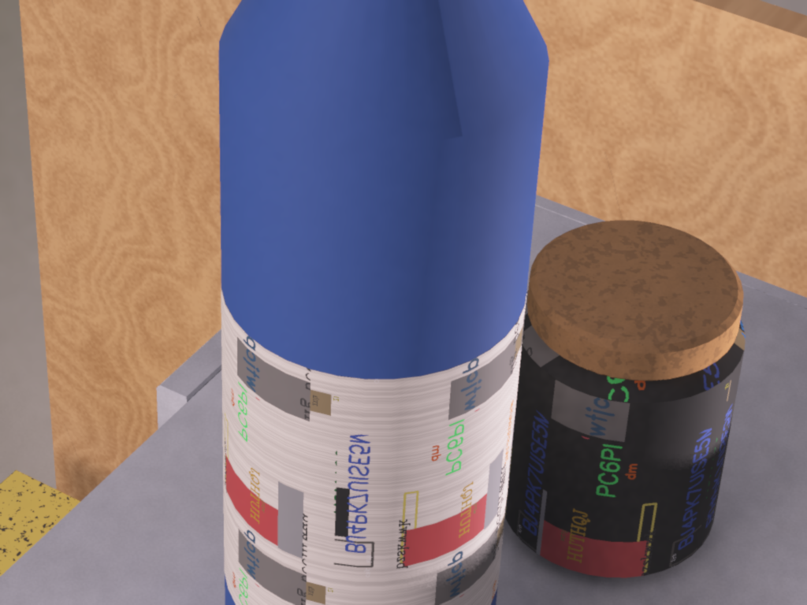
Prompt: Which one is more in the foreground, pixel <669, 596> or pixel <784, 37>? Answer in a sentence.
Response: Comparing pixel <669, 596> and pixel <784, 37>, the smaller distance from the camera belongs to pixel <669, 596>.

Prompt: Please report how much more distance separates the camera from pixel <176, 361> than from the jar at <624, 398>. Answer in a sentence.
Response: The camera's distance to pixel <176, 361> is greater than its distance to the jar at <624, 398> by 78.0 cm.

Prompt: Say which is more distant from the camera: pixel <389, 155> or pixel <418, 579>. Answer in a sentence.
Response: For pixel <389, 155> versus pixel <418, 579>, the deeper object is pixel <418, 579>.

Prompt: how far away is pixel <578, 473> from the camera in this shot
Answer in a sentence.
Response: Measured from the camera, pixel <578, 473> is 73.2 cm away.

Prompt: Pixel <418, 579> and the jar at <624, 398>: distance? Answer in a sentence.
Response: Measured point to point, pixel <418, 579> and the jar at <624, 398> are 9.8 cm apart.

